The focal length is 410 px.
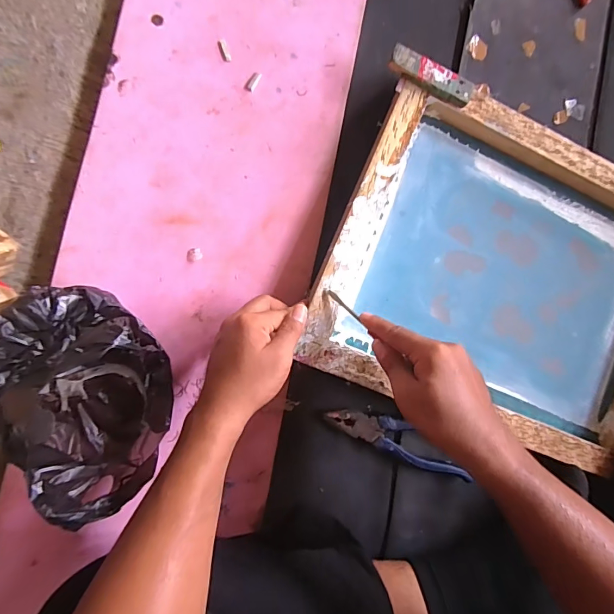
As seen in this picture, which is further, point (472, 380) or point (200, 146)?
point (200, 146)

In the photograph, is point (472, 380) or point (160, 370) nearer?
point (472, 380)

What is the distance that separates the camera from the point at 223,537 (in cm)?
48.2

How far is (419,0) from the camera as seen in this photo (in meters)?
0.48

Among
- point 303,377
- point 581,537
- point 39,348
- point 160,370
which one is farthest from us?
point 303,377

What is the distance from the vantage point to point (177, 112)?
1.488 ft

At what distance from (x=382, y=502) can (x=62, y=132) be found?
567 millimetres

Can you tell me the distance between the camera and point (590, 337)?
0.54 meters

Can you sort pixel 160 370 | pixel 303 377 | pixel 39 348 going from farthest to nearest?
1. pixel 303 377
2. pixel 160 370
3. pixel 39 348

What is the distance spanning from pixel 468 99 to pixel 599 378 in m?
0.41

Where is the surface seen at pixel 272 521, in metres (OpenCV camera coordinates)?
(-0.037, 0.239, 0.495)

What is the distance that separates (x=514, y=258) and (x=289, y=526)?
0.43 meters

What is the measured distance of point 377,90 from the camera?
476mm

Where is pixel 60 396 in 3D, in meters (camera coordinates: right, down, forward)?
(-0.253, 0.089, 0.447)

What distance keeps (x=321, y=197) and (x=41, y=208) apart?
316 millimetres

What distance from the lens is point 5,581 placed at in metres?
0.45

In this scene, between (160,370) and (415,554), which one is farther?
(415,554)

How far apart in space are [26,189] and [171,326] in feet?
0.72

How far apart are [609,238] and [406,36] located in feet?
1.25

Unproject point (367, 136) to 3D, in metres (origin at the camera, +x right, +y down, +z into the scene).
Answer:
(0.074, -0.211, 0.476)

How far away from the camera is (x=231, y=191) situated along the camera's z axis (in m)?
0.47

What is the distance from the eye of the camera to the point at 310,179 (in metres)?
0.48

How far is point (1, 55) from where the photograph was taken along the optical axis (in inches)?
17.38
